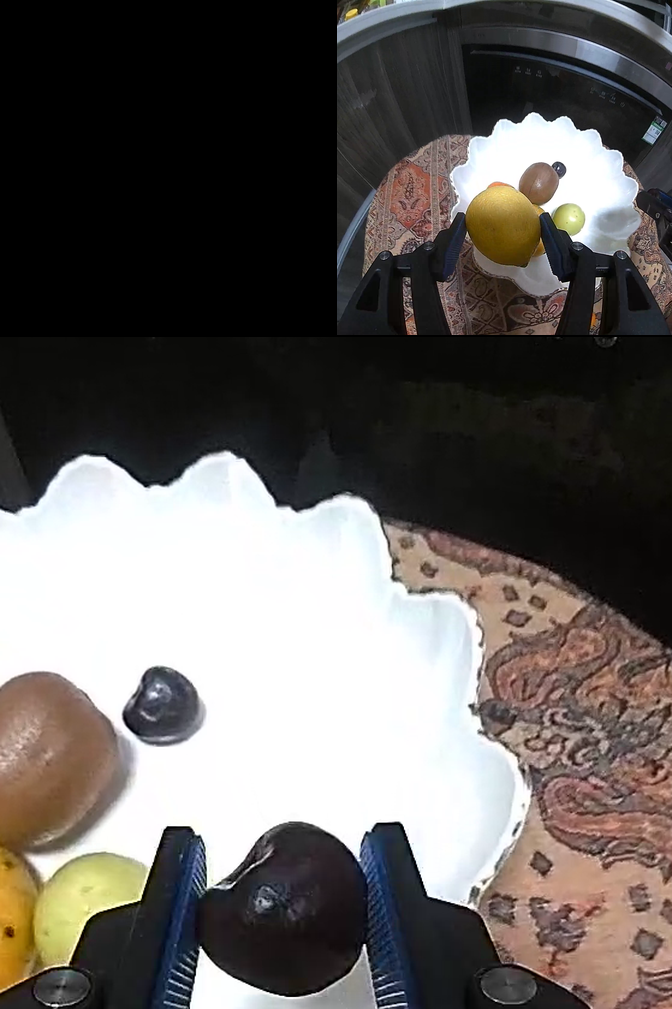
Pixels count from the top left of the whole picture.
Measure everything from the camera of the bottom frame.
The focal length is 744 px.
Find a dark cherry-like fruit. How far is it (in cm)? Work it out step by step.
Location: (163, 717)
Edge pixels: (146, 743), (185, 675)
Size in the image = sqrt((185 - 146)^2 + (743 - 675)^2) = 78 px
Actual size: about 3.0 cm
Depth = focal length * actual size / size in the image = 744 * 3.0 / 78 = 28.6 cm
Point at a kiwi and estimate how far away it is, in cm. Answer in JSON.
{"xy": [36, 759], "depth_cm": 23.9}
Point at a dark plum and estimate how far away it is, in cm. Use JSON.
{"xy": [285, 925], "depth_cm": 10.1}
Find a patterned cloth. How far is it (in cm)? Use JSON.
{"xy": [619, 738], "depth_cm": 27.5}
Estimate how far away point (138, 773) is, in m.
0.283
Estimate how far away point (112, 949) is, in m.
0.085
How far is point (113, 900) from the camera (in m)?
0.207
